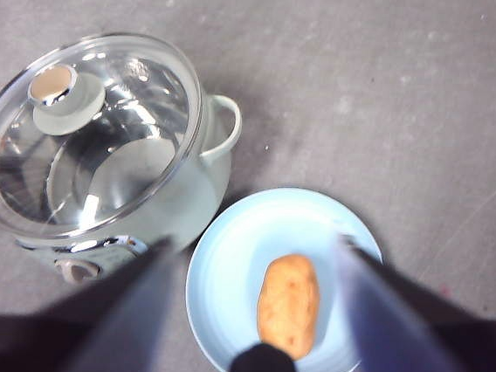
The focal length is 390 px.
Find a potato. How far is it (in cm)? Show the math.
Location: (289, 296)
Endpoints: (282, 349), (295, 254)
Size in pixels = √((295 - 282)² + (349 - 254)²) = 96 px
Physical size ≈ 8.3 cm
Depth = focal length · physical size / size in pixels = 390 · 8.3 / 96 = 33.7 cm
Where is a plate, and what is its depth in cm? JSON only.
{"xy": [273, 223], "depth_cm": 44.3}
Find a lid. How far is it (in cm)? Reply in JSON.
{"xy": [95, 143], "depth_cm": 50.5}
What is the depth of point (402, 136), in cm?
47.4
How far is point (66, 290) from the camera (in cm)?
45.2
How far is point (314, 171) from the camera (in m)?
0.473
